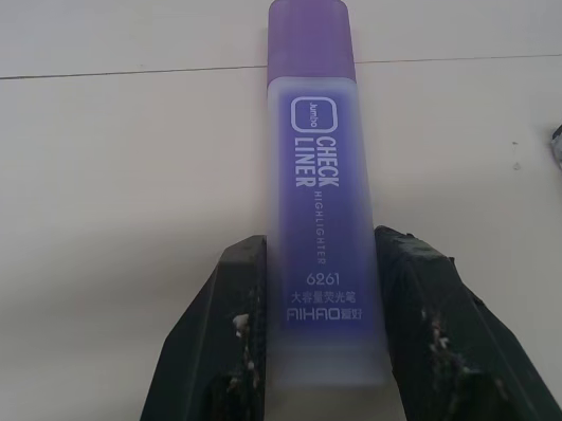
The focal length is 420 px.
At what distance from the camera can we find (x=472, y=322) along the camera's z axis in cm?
6.3

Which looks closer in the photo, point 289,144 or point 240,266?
point 240,266

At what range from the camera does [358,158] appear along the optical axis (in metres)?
0.100

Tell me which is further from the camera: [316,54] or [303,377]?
[316,54]

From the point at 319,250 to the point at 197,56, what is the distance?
0.318 feet

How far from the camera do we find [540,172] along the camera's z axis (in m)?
0.131

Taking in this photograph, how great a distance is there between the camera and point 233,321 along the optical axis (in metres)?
0.065

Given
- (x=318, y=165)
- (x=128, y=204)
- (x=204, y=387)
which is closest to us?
(x=204, y=387)

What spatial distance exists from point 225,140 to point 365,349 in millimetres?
79

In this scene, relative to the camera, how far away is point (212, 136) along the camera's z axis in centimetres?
13.2

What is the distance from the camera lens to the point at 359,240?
0.293 feet

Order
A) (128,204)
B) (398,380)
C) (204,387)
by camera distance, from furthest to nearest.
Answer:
(128,204)
(398,380)
(204,387)

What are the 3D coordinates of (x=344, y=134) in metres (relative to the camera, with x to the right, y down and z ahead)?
(0.016, -0.019, 0.102)

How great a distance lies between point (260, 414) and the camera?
6.9 centimetres

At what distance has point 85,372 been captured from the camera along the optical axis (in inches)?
3.76

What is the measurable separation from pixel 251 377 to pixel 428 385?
1.10 inches

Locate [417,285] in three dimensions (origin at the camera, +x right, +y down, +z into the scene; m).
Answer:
(0.023, 0.012, 0.069)

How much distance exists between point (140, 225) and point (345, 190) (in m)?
0.058

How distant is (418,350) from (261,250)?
0.117ft

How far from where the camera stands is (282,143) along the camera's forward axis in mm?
102

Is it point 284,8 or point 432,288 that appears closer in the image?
point 432,288

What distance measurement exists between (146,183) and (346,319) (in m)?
0.072

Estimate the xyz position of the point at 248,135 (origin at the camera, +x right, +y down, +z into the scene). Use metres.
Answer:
(-0.010, -0.024, 0.133)
